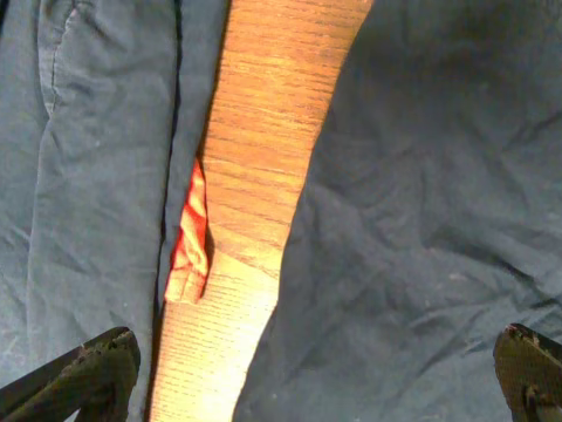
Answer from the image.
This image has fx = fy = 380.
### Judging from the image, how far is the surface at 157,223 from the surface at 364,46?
16.6 cm

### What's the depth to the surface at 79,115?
22.9 cm

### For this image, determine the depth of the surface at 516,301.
21.3 cm

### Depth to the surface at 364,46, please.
22.9 cm

